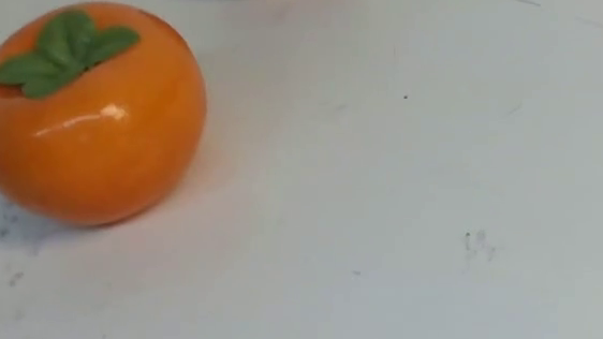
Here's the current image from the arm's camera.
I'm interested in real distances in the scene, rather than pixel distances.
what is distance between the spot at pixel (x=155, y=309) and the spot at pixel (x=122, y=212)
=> About 4.4 cm.
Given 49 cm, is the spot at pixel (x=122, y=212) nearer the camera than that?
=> Yes.
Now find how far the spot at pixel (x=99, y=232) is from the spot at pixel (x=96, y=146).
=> About 4.9 cm.
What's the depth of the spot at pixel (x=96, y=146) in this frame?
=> About 34.3 cm.
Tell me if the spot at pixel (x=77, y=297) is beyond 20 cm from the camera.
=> Yes.
